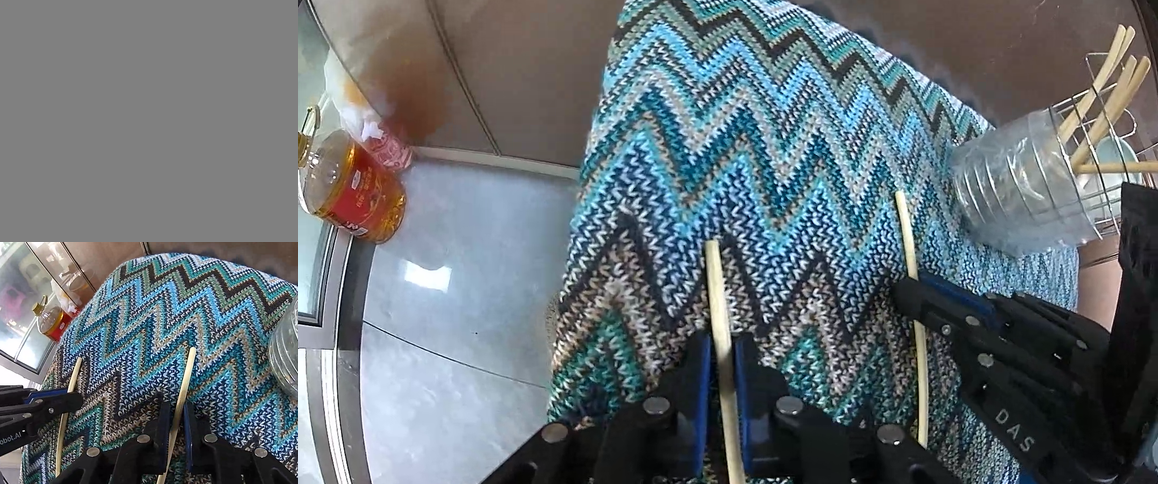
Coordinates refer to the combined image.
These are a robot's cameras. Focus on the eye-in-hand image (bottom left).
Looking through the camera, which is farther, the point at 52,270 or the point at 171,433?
the point at 52,270

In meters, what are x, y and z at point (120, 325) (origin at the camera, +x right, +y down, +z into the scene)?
(-0.031, -0.038, 0.165)

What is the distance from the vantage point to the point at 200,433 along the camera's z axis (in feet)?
0.262

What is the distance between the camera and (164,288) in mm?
171

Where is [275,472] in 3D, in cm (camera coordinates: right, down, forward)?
(5.2, 4.9, 4.2)

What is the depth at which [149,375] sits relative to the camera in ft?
0.448

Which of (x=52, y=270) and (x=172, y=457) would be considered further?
(x=52, y=270)

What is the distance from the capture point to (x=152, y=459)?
0.069 metres

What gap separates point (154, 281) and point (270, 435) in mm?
199

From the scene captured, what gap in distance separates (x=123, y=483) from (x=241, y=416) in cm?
9.5

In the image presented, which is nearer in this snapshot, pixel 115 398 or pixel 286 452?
pixel 286 452

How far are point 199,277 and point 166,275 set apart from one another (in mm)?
40

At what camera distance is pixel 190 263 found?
177 millimetres

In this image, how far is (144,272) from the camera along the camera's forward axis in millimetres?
193

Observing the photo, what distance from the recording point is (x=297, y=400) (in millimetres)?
86

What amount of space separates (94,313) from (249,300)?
0.562 ft

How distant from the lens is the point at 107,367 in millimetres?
151
